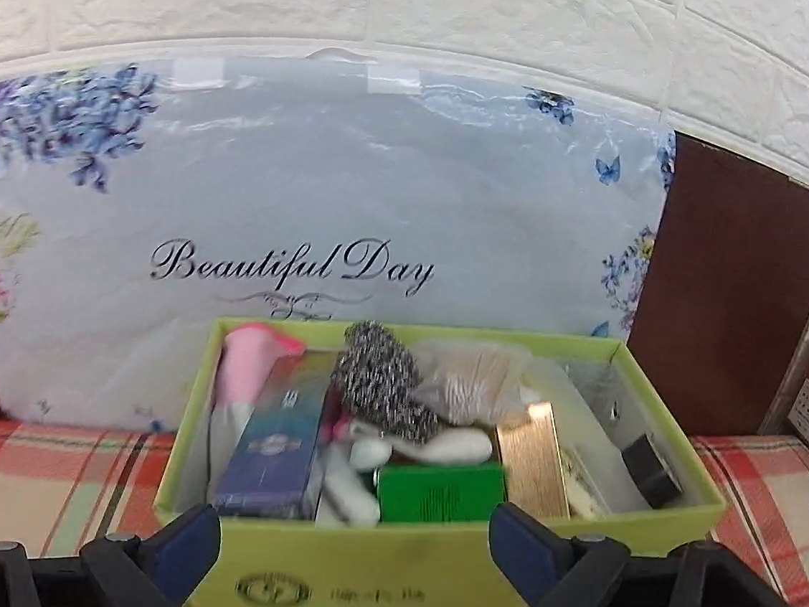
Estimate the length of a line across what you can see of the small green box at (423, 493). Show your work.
Actual size ≈ 6.2 cm
Edges: (377, 495), (505, 491)
Size in the image = √((505 - 377)² + (495 - 491)²) = 128 px
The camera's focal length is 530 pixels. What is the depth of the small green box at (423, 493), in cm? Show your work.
Depth = focal length · actual size / size in the image = 530 · 6.2 / 128 = 25.7 cm
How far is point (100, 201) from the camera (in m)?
0.282
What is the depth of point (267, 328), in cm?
32.9
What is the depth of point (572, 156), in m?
0.280
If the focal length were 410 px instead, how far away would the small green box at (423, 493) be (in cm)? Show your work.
Depth = focal length · actual size / size in the image = 410 · 6.2 / 128 = 19.9 cm
